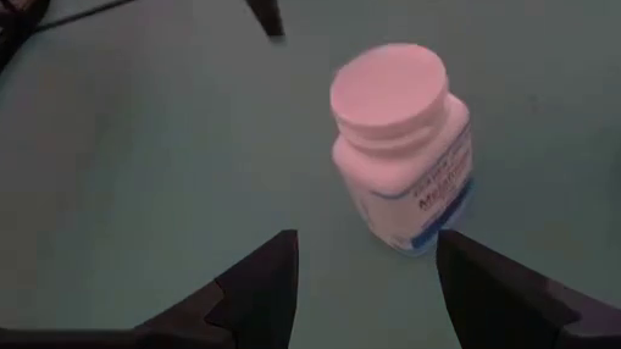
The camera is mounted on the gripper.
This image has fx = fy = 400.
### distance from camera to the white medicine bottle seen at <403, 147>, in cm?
13 cm.

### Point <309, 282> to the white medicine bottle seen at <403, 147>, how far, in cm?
10 cm.

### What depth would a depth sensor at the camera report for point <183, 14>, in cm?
42 cm.

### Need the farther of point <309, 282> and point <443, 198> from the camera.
Point <309, 282>.

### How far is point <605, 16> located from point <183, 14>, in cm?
37 cm.

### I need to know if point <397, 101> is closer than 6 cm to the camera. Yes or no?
No.

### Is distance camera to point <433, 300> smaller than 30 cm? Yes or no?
Yes.

